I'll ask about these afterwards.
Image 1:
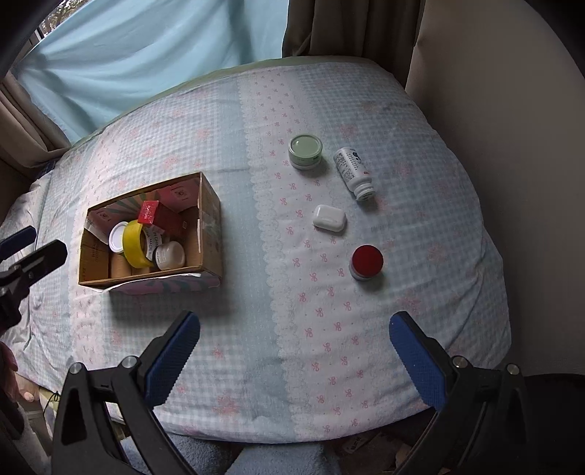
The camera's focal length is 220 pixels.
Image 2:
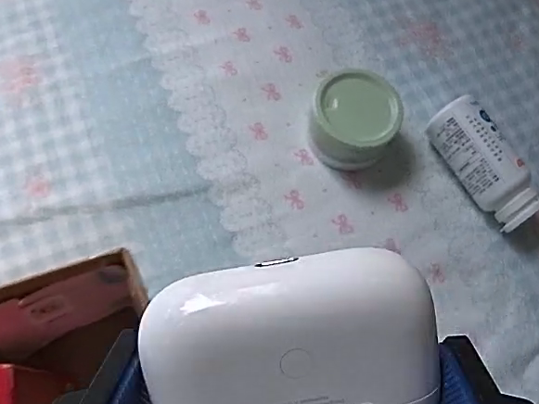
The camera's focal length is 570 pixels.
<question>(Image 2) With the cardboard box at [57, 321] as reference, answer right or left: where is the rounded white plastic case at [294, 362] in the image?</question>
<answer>right</answer>
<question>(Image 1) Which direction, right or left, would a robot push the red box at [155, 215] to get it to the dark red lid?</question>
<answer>right</answer>
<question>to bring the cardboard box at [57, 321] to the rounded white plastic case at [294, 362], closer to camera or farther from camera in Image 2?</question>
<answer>closer</answer>
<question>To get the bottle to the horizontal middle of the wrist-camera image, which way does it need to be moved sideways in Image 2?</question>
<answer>left</answer>
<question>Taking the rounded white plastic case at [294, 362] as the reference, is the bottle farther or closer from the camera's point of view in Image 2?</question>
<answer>farther</answer>
